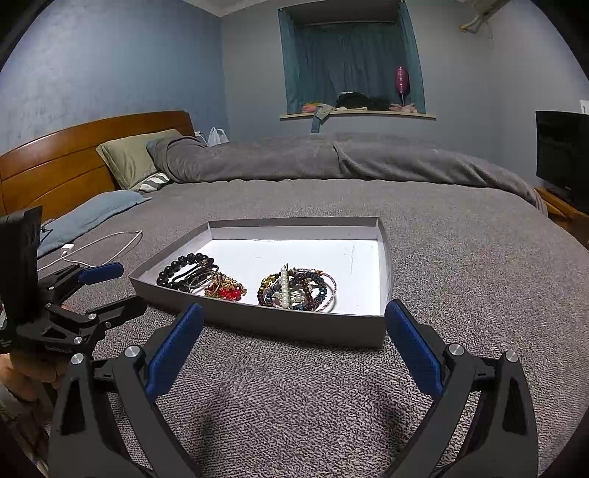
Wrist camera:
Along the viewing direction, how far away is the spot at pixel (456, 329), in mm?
Depth: 144 mm.
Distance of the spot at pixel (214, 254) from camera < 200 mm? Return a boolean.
false
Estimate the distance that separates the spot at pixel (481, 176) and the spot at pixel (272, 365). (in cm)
Roughly 78.3 cm.
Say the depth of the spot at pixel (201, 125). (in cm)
192.5 cm from the camera.
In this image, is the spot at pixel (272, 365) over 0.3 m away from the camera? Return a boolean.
false
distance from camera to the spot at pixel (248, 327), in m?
Depth: 0.183 m.
